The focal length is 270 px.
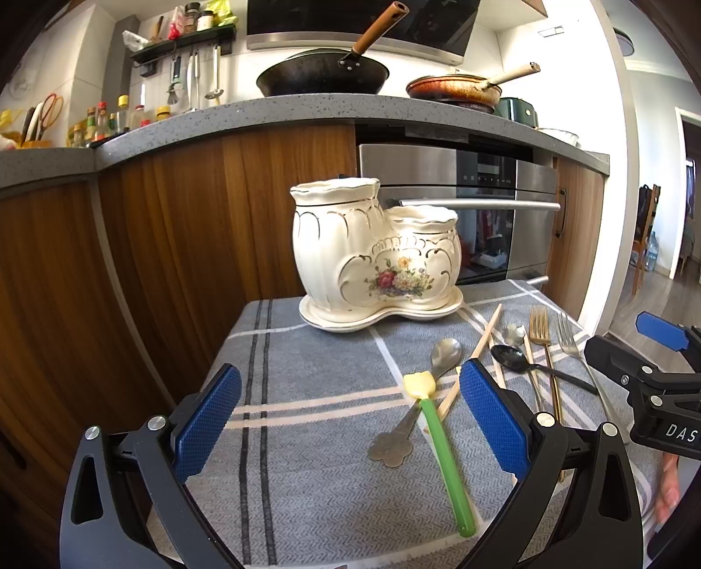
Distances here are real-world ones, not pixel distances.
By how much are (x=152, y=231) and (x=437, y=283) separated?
1.436 feet

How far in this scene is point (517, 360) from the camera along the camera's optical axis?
0.664ft

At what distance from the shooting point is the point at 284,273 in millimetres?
458

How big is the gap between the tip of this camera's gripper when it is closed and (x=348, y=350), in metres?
0.132

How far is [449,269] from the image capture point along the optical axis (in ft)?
0.827

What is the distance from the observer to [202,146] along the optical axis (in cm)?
33.1

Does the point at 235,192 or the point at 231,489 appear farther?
the point at 235,192

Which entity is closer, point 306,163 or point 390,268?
point 390,268

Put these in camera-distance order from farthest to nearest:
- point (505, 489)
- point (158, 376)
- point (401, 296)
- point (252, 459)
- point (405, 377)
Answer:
1. point (158, 376)
2. point (401, 296)
3. point (405, 377)
4. point (252, 459)
5. point (505, 489)

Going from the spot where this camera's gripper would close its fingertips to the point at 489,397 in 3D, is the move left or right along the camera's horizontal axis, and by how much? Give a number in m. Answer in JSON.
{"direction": "right", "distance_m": 0.050}

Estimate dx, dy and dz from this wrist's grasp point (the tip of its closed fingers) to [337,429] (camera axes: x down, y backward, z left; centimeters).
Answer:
(6.6, -4.5, 0.9)

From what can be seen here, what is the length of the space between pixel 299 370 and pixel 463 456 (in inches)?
6.19

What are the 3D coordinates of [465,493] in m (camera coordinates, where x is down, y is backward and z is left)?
(0.123, -0.117, -0.069)

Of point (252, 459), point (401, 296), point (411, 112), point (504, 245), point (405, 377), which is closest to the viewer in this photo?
point (252, 459)

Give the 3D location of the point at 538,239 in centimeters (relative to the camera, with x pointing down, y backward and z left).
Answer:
(-14.0, -61.0, -52.4)

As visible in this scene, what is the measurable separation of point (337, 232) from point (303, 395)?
0.456ft

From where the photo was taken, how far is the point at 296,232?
0.243 m

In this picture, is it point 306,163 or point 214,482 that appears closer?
point 214,482

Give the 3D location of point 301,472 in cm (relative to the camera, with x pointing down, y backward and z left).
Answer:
(11.7, -14.1, 3.1)

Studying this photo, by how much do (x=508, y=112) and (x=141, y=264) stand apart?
1.367m

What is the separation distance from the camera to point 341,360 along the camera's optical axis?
0.817 ft

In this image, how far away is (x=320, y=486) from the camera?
0.133 meters

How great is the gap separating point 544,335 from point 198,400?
0.314 meters

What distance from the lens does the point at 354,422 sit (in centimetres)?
18.2

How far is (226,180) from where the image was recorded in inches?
14.43

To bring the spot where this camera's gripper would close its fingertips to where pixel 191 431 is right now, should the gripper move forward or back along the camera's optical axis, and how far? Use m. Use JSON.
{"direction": "back", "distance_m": 0.067}

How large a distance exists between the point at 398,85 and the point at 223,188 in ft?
2.990
